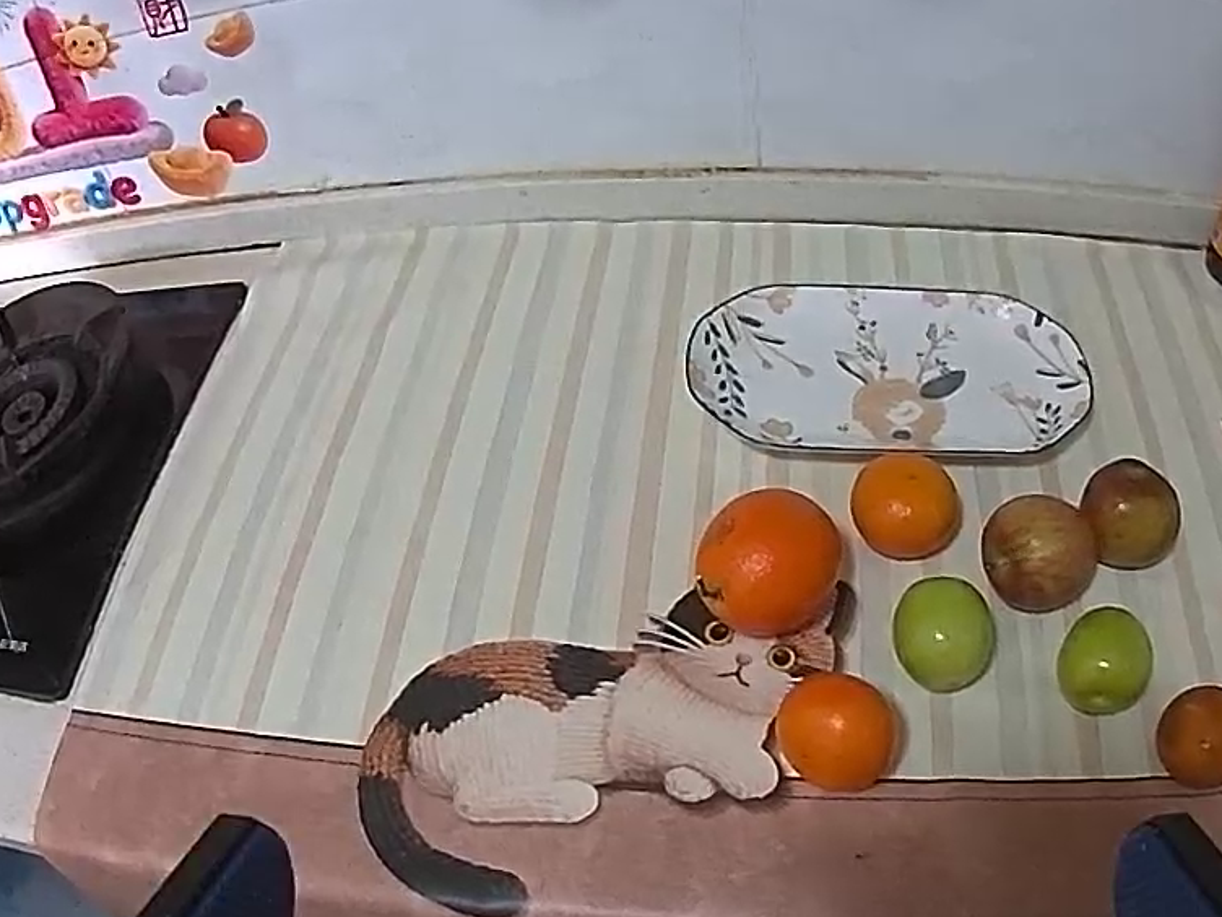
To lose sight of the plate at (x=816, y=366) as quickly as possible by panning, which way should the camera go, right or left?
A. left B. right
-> A
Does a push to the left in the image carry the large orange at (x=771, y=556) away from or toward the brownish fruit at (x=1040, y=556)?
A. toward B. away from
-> B
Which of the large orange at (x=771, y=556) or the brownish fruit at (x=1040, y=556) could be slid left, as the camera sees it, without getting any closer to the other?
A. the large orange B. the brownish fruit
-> A
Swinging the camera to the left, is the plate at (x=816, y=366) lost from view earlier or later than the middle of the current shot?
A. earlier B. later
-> A
